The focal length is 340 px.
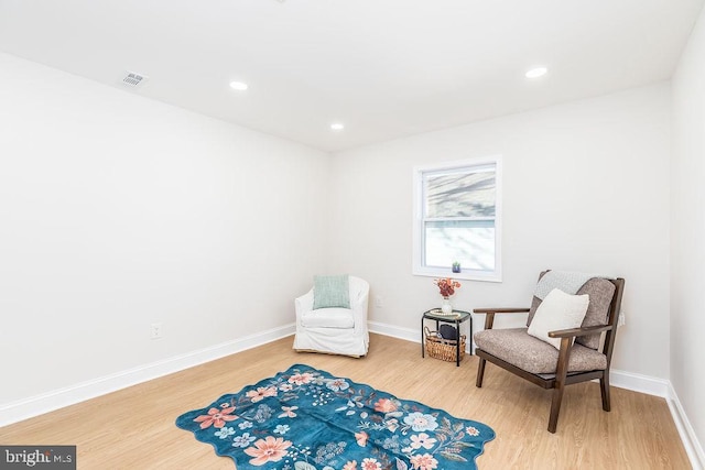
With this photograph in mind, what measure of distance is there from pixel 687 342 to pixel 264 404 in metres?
2.85

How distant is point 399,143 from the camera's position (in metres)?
4.26

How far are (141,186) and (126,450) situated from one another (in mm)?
2034

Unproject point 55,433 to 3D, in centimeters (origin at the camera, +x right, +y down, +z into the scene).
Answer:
(-193, 129, 221)

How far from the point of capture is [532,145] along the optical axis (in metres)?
3.31

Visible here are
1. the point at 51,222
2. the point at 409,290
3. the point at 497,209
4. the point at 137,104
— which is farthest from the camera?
the point at 409,290

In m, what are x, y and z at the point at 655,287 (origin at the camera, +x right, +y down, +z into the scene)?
(2.43, 0.42, 2.72)

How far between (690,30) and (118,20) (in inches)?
132

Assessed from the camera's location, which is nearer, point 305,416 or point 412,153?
point 305,416

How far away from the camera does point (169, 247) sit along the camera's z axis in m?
3.19

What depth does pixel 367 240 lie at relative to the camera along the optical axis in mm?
4539

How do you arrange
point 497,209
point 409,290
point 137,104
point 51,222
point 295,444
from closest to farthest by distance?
point 295,444, point 51,222, point 137,104, point 497,209, point 409,290

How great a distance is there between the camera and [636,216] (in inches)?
110

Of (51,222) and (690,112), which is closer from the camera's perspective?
(690,112)

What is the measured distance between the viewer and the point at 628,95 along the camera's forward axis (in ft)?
9.28

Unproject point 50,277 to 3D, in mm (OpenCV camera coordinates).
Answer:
(-2227, 316, 2504)

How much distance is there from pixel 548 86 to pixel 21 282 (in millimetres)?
4237

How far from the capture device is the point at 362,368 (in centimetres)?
330

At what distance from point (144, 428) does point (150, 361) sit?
0.91 m

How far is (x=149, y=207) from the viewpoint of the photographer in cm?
305

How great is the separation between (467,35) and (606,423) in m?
2.73

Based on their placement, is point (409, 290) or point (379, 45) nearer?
point (379, 45)

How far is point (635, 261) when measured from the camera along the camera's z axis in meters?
2.81
